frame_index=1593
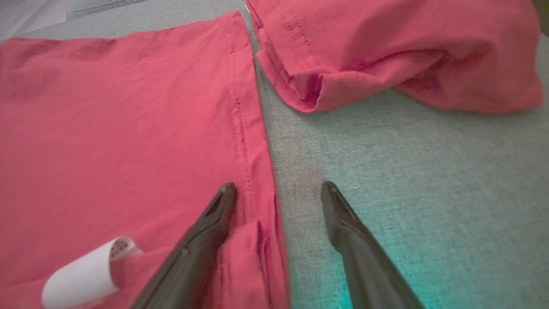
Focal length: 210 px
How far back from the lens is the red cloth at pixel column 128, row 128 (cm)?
The depth is 11.7 cm.

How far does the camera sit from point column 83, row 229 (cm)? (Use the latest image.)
That's 9.4 cm.

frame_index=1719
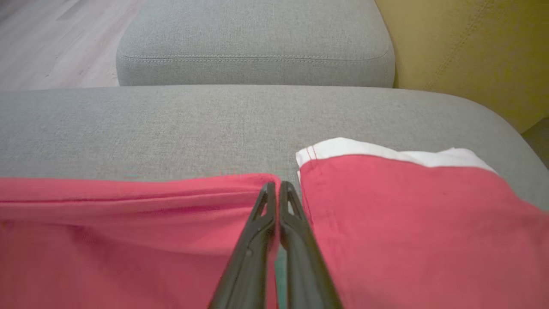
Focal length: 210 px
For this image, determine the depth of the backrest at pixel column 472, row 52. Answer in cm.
Around 29.6 cm.

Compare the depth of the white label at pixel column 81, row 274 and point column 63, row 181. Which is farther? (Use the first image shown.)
Point column 63, row 181 is deeper.

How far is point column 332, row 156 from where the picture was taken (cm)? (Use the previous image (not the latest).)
The camera is 10.6 cm from point column 332, row 156.

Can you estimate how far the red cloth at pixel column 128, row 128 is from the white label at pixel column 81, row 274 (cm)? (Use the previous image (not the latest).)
It's about 7.7 cm.

